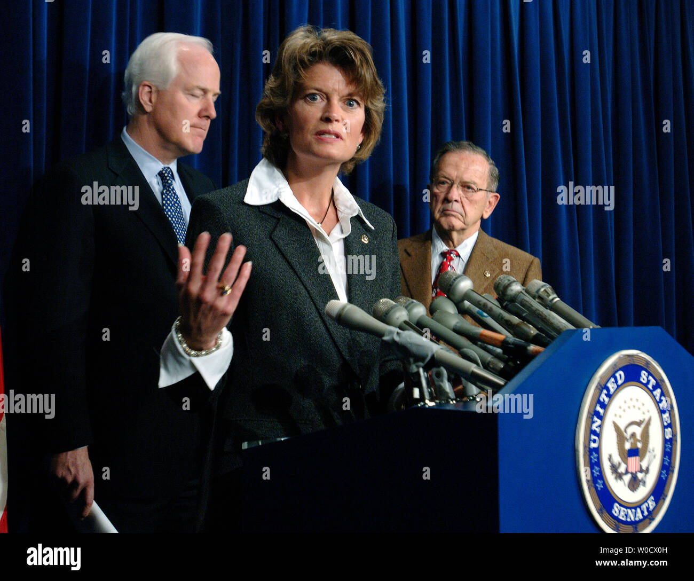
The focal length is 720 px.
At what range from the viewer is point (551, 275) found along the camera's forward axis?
293cm

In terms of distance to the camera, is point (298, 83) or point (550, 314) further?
point (298, 83)

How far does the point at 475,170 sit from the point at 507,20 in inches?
29.9

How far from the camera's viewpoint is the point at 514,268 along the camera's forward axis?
2527 millimetres

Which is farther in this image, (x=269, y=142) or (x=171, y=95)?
(x=171, y=95)

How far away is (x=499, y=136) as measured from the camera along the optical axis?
9.41ft

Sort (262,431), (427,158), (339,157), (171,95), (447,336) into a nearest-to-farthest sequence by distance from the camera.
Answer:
(447,336) < (262,431) < (339,157) < (171,95) < (427,158)

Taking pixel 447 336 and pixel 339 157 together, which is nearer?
pixel 447 336

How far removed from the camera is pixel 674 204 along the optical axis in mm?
3182

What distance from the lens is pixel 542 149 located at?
296 centimetres

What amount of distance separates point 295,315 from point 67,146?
1280mm

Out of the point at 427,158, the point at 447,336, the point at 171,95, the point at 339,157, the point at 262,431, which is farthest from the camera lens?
the point at 427,158

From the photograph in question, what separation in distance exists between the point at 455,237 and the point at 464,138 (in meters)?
0.48

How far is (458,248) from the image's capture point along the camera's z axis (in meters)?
2.53

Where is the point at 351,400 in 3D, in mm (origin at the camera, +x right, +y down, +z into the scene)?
(7, 198, 1297)

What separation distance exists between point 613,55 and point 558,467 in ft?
8.99

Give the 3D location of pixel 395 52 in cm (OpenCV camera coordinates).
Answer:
(18, -89, 269)

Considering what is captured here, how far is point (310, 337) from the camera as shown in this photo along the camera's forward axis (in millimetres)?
1324

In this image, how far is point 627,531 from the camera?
0.89 m

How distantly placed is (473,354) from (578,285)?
2.03 m

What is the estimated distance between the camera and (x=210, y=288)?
1.07m

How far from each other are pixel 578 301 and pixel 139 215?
1.77m

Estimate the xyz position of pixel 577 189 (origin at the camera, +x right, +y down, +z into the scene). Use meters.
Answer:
(0.96, -0.42, 3.00)
